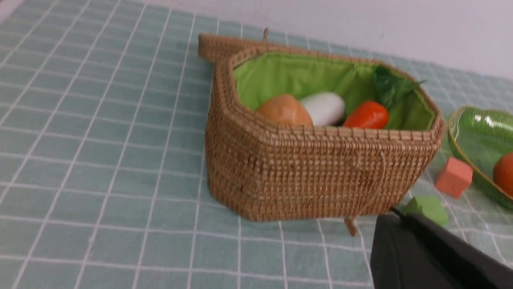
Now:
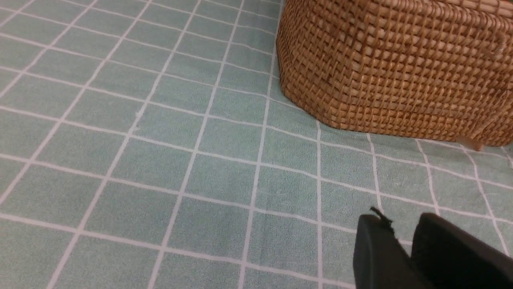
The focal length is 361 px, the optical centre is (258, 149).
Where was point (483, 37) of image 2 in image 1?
[346, 154]
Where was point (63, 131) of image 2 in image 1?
[31, 268]
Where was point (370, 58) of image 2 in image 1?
[267, 177]
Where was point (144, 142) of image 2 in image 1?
[96, 266]
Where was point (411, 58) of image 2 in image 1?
[297, 172]
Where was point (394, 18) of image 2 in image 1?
[279, 152]
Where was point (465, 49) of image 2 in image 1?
[335, 162]
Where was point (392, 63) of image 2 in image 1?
[284, 178]
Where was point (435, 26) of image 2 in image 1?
[310, 152]
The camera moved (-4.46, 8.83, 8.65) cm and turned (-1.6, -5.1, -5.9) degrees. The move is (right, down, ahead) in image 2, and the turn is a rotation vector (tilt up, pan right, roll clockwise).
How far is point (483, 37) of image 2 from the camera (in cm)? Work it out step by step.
Same point in image 1: (346, 154)
Lens distortion: small
With the camera's turn undone = (346, 154) rotated by (1.6, 5.1, 5.9) degrees = (380, 155)
Parallax in y = 155 - 37 = 118 px
Pixels from centre = 155 - 149 = 6 px
Depth = (focal length * move down - pixels from centre * move ahead) / parallax = (361 * 8.83 - 6 * 8.65) / 118 = (3187.63 - 51.9) / 118 = 3135.73 / 118 = 26.6 cm
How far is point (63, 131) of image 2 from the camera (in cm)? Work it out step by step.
Same point in image 1: (31, 268)
Lens distortion: small
With the camera's turn undone = (31, 268) rotated by (1.6, 5.1, 5.9) degrees = (65, 230)
Parallax in y = 230 - 131 = 99 px
Pixels from centre = 230 - 149 = 81 px
Depth = (focal length * move down - pixels from centre * move ahead) / parallax = (361 * 8.83 - 81 * 8.65) / 99 = (3187.63 - 700.65) / 99 = 2486.98 / 99 = 25.1 cm
